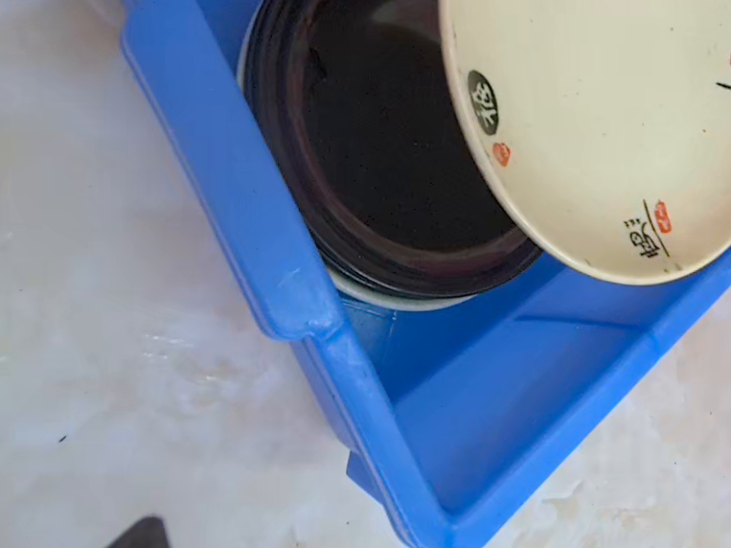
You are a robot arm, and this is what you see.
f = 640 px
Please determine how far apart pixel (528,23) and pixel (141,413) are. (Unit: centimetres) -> Looks like 18.7 centimetres.
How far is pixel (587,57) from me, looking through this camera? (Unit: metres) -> It's about 0.198 metres away.
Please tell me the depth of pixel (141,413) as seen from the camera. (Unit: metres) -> About 0.259 metres.
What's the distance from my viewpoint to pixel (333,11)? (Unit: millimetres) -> The camera is 245 millimetres from pixel (333,11).
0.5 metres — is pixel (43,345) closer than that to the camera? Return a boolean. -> true
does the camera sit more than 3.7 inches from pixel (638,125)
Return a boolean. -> true
